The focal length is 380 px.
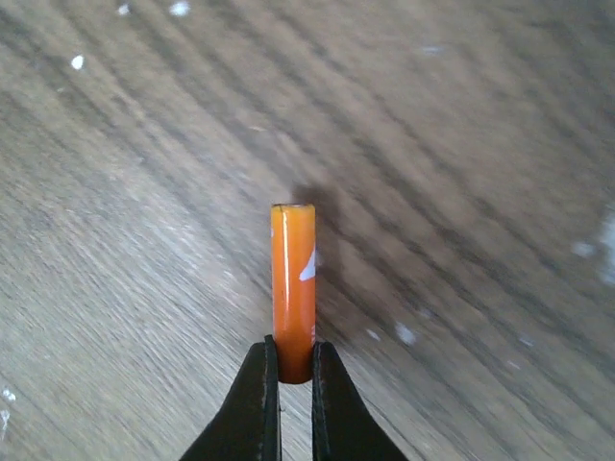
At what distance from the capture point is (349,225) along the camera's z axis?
96 millimetres

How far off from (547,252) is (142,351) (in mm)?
114

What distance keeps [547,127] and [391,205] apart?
4.0 centimetres

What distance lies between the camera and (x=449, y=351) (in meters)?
0.101

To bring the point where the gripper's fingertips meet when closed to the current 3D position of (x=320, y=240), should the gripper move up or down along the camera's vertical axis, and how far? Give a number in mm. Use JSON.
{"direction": "up", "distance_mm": 32}

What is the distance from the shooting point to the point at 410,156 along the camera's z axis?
0.091 metres

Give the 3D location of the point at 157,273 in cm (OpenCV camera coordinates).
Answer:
(-4.2, 1.2, 10.5)

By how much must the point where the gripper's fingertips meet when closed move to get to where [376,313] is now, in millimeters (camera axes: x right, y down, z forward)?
(17, -12, 5)

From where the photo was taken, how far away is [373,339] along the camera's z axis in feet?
0.336

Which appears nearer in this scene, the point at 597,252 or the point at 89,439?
the point at 597,252

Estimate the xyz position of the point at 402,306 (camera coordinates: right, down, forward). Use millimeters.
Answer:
(26, 20, 99)

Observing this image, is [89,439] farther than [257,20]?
Yes

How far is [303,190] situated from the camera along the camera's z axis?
95 millimetres

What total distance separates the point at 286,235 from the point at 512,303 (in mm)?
62

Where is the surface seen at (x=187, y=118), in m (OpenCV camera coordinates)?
(-0.030, -0.028, 0.095)

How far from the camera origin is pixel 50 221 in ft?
0.344

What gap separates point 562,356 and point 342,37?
0.324 feet

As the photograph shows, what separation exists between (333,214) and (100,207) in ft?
0.210

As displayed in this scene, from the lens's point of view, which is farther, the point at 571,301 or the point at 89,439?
the point at 89,439

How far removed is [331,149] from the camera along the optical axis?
0.092m

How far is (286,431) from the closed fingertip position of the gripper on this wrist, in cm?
3.2

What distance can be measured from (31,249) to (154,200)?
42mm

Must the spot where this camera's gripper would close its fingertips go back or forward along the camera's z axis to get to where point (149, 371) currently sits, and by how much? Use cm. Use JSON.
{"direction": "forward", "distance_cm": 1.7}

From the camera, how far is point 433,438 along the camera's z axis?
107mm

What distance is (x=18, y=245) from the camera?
0.108m
